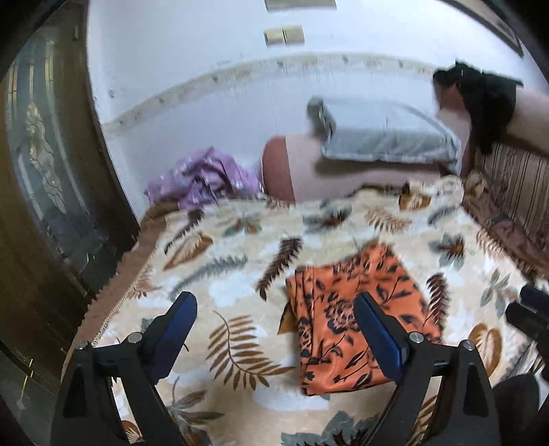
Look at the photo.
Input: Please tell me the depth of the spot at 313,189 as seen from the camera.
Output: 69.3 centimetres
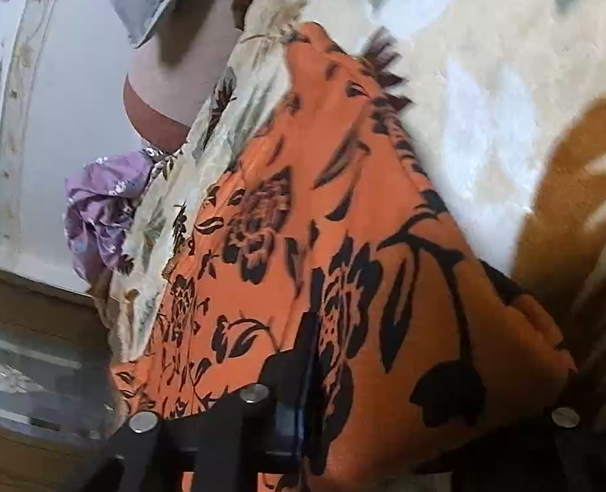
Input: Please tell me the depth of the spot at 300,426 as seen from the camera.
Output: 7.6 centimetres
